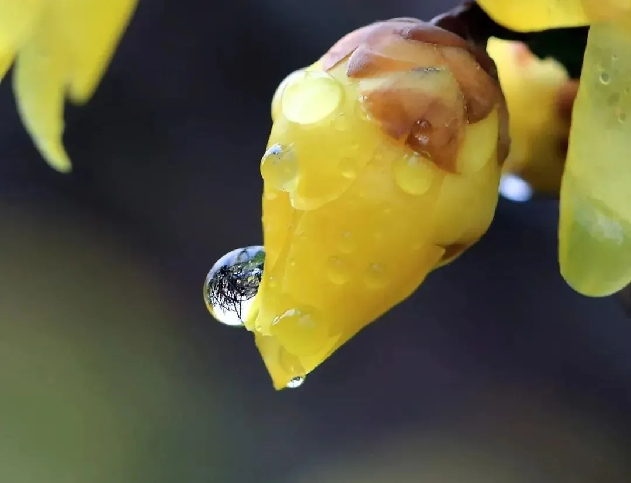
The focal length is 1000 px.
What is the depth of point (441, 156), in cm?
3.6
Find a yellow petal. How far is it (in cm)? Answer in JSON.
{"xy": [44, 94], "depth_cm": 4.1}
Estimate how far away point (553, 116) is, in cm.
4.7
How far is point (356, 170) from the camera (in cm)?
3.5
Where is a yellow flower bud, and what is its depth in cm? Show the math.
Location: (371, 183)
Opposite edges: (273, 379), (447, 31)
Span in pixels = sqrt((447 - 273)^2 + (379 - 31)^2) = 389 px
Physical span ≈ 1.4 cm
Depth = focal length * physical span / span in pixels = 1000 * 1.4 / 389 = 3.6 cm
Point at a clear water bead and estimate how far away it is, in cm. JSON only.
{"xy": [234, 284], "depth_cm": 3.9}
